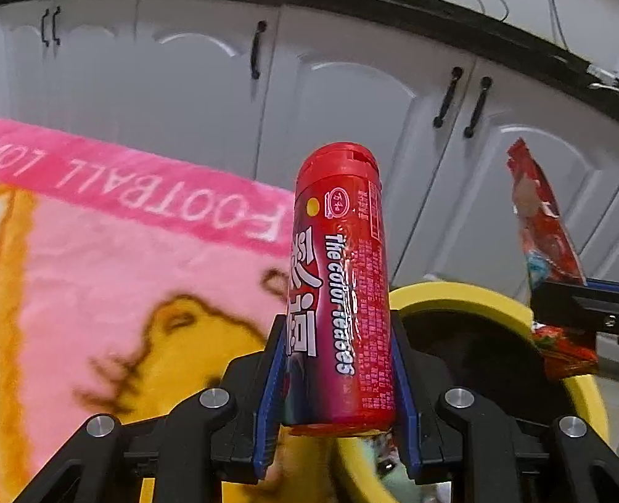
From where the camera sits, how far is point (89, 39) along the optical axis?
2.681 feet

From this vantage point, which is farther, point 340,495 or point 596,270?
point 596,270

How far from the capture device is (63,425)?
0.156 m

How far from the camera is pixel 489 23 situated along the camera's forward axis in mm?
882

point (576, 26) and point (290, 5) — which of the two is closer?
point (290, 5)

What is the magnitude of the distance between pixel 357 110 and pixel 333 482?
0.673m

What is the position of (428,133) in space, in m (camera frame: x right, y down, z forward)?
(0.234, -0.233, 0.698)

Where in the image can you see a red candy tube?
(339, 291)

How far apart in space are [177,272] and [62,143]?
0.263m

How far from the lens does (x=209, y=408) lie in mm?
77

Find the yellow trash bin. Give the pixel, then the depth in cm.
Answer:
[460,298], 36.0 cm

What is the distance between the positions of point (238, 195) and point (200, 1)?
619mm

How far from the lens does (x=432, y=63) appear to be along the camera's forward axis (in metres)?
0.614

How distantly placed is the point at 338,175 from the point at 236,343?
0.143 metres

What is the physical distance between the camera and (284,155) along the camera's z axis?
0.842 metres

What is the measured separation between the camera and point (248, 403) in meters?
0.081

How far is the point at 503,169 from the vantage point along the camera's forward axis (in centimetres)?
68.2

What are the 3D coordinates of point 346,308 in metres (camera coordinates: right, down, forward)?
(0.009, 0.014, 0.095)

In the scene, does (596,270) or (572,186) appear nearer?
(572,186)
